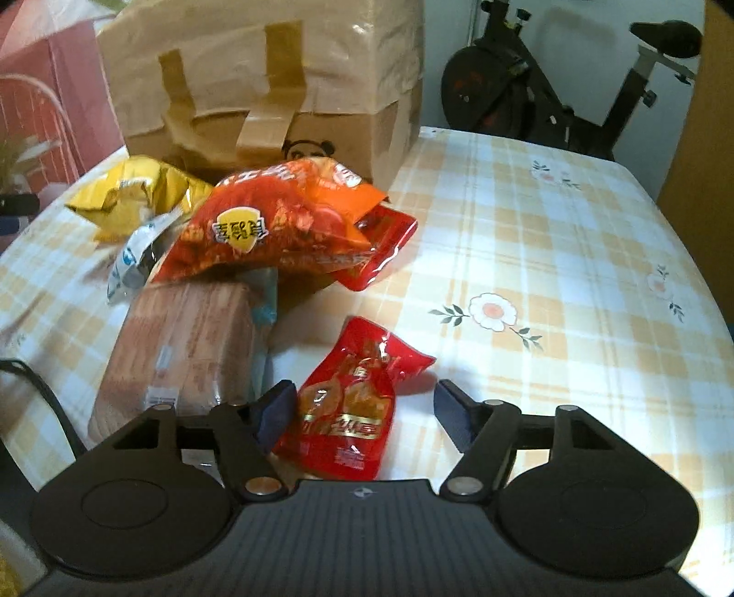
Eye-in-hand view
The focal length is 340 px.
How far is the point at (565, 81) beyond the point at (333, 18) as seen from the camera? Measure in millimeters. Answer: I'd say 807 millimeters.
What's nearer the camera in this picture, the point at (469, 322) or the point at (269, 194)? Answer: The closer one is the point at (269, 194).
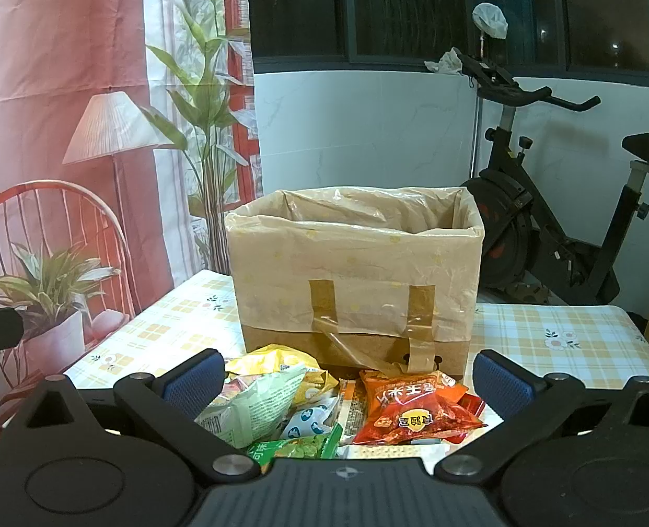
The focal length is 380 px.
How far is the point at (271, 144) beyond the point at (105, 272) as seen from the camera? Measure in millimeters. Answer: I'd say 681 millimeters.
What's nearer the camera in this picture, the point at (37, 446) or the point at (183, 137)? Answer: The closer one is the point at (37, 446).
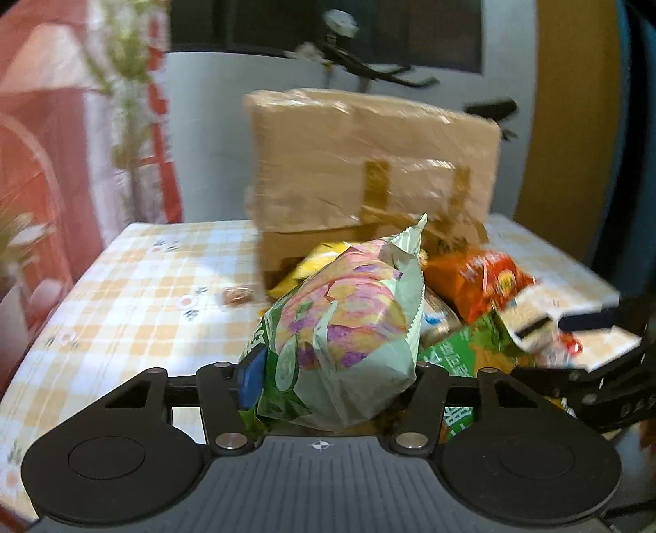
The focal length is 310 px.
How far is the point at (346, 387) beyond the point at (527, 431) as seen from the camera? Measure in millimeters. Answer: I'd say 40 millimeters.
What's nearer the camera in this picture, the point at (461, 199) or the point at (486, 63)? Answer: The closer one is the point at (461, 199).
